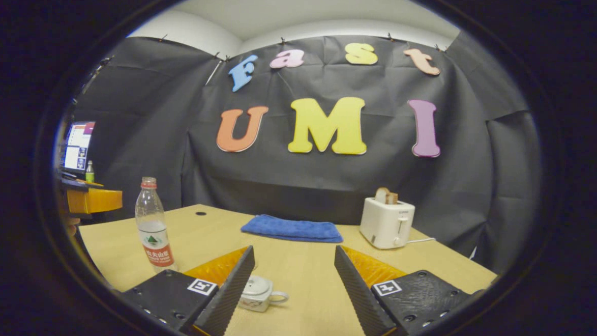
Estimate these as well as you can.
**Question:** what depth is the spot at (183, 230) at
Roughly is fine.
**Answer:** Approximately 0.47 m.

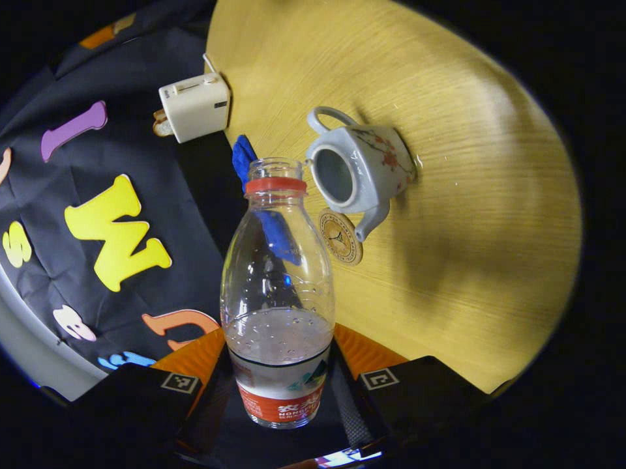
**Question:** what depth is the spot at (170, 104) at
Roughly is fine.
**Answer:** Approximately 0.28 m.

